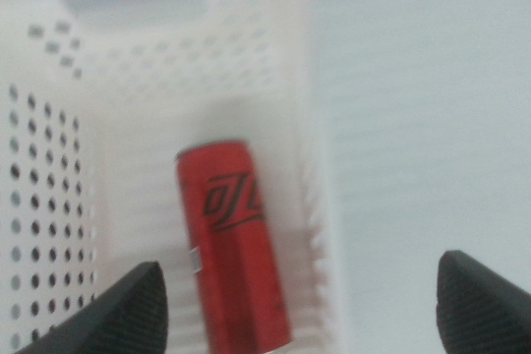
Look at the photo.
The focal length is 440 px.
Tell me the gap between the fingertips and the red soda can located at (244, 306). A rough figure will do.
14cm.
